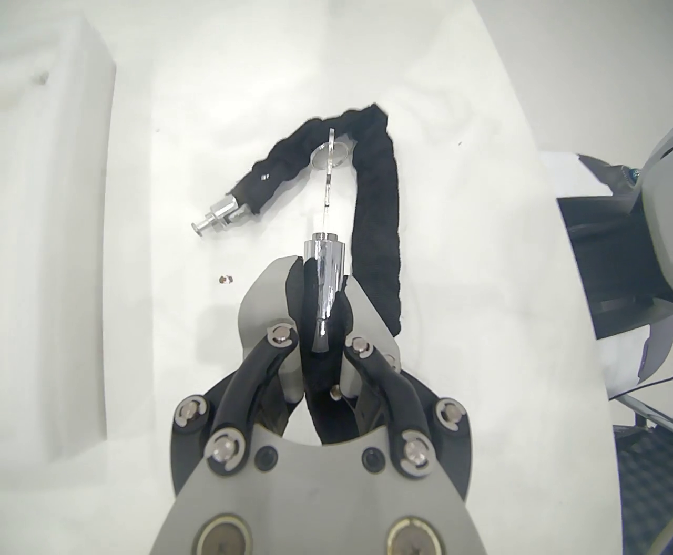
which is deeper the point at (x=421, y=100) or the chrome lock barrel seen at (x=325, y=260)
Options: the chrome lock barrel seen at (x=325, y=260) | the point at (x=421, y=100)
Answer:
the point at (x=421, y=100)
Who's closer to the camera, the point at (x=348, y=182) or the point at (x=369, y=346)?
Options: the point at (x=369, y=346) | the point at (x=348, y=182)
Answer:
the point at (x=369, y=346)
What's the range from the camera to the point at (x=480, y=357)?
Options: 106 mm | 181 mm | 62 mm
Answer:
181 mm
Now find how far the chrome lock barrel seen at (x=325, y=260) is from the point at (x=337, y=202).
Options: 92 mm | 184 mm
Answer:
92 mm
